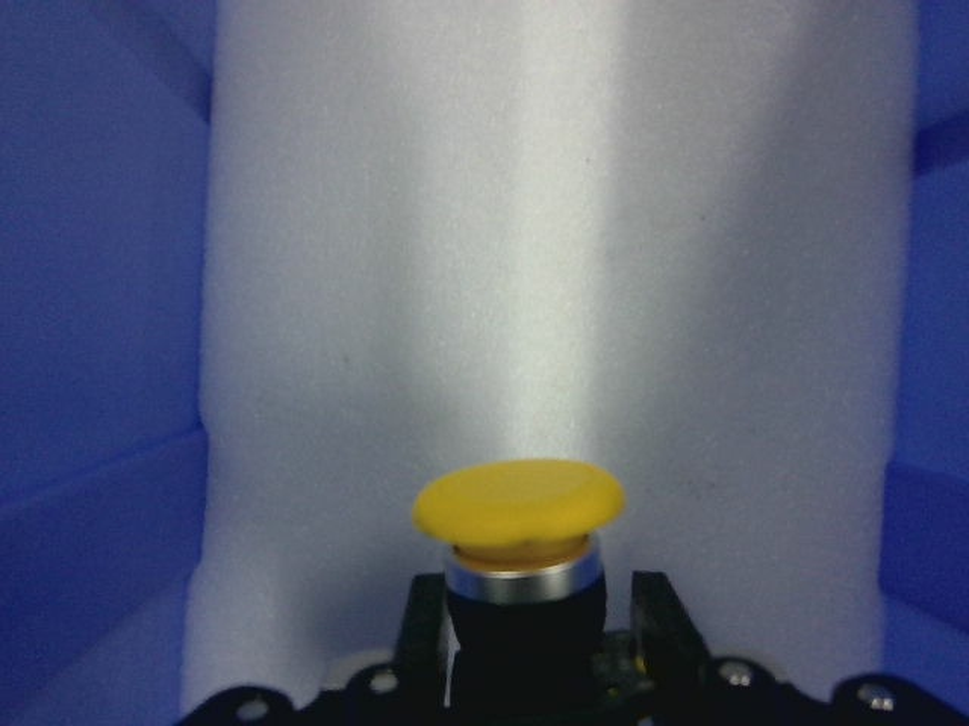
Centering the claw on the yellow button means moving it 0 cm to the left and 3 cm up.
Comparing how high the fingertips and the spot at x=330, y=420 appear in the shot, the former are lower.
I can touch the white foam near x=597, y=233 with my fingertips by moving 2 cm to the right, 9 cm up and 3 cm forward.
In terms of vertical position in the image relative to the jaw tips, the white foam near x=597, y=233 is further up.
